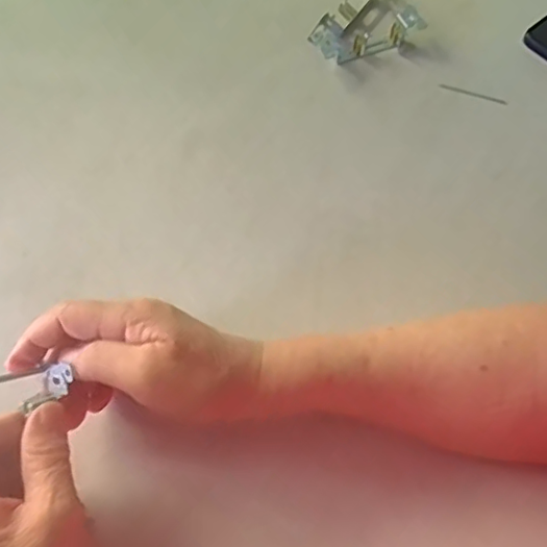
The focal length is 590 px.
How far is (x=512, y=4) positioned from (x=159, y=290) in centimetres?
46.9

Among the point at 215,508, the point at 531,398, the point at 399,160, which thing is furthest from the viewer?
the point at 399,160

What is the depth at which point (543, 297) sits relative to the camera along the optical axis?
0.448 meters

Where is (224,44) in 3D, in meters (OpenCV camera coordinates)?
(-0.047, -0.221, 0.568)

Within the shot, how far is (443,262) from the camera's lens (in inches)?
18.22

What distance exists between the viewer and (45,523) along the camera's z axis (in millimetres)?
302

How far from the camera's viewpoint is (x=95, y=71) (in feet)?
1.760

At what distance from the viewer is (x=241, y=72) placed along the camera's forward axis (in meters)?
0.549

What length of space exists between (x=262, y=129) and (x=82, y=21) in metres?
0.215

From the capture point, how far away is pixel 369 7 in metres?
0.587

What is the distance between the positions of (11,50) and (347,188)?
0.343 m

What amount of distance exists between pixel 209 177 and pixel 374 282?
0.527 feet

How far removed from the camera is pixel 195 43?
1.856 feet

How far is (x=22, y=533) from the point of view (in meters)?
0.299

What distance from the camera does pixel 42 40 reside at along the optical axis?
55.9cm

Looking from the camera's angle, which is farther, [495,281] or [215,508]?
[495,281]

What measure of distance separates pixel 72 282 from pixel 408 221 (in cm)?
27.0

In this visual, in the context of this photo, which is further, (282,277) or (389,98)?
(389,98)

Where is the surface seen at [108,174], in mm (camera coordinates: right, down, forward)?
(-136, -82, 490)

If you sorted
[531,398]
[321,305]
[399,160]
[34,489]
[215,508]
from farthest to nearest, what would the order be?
[399,160] → [321,305] → [215,508] → [531,398] → [34,489]

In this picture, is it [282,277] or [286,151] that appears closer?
[282,277]

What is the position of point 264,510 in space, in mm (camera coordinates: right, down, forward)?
(-6, 152, 380)

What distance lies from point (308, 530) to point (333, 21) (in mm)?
446
